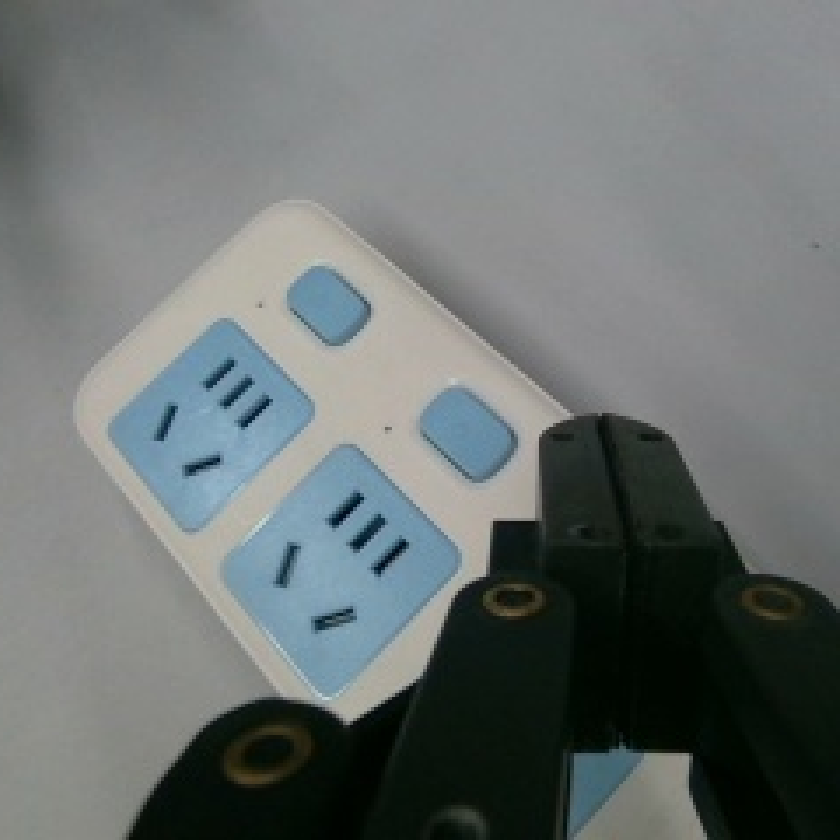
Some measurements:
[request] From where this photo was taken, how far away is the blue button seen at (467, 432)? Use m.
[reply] about 0.139 m
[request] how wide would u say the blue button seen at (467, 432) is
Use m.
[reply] about 0.012 m
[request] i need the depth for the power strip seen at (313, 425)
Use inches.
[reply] about 5.8 in
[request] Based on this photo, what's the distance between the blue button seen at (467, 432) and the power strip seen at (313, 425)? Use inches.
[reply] about 1.2 in
